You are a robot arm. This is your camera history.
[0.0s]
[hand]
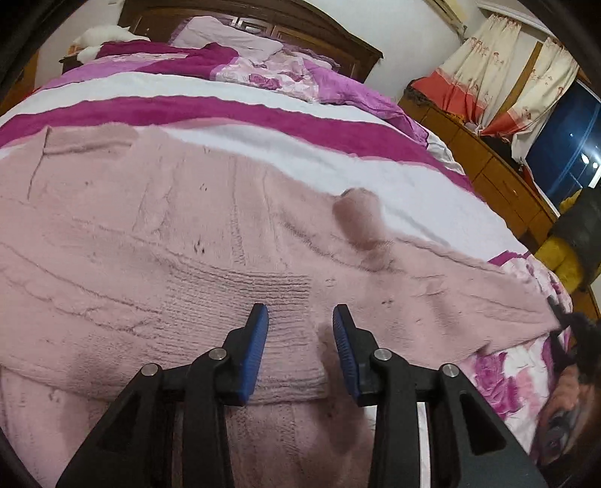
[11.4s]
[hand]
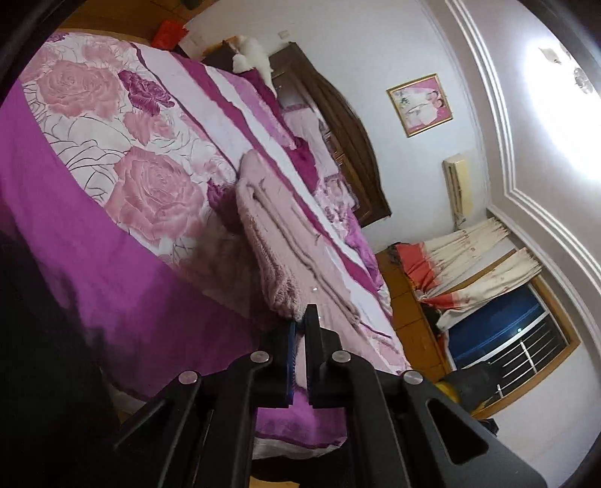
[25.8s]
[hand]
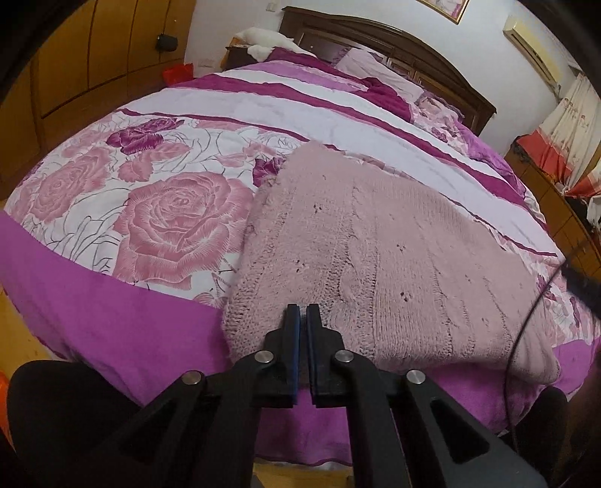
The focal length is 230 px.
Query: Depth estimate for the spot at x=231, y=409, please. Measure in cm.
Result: 5.3 cm
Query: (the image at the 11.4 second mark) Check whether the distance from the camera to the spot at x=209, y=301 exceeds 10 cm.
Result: Yes
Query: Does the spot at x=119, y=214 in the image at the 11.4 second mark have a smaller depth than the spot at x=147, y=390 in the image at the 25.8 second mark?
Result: No
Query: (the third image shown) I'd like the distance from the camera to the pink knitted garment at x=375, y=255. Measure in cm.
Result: 16.4 cm
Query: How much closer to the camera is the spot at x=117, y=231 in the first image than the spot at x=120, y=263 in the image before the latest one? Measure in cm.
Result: 2.4 cm
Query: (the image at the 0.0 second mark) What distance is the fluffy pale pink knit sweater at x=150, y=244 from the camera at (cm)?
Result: 11.6 cm
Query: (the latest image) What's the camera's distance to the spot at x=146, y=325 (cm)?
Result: 11.9 cm
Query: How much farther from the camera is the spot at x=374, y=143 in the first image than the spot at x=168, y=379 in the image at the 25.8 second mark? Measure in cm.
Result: 25.7 cm
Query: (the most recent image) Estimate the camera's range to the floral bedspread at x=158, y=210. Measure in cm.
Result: 15.8 cm
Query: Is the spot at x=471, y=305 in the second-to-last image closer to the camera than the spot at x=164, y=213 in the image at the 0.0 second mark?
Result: No
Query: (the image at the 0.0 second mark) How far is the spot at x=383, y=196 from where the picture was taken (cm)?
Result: 25.4 cm
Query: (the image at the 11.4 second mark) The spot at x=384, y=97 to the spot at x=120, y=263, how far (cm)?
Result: 240.8 cm
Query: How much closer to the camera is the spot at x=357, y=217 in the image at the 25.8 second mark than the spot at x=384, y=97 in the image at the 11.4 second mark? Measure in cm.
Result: 157.3 cm
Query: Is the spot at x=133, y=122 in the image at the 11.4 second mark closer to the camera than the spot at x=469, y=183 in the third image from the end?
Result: Yes
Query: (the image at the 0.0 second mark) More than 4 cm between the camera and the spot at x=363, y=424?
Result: Yes
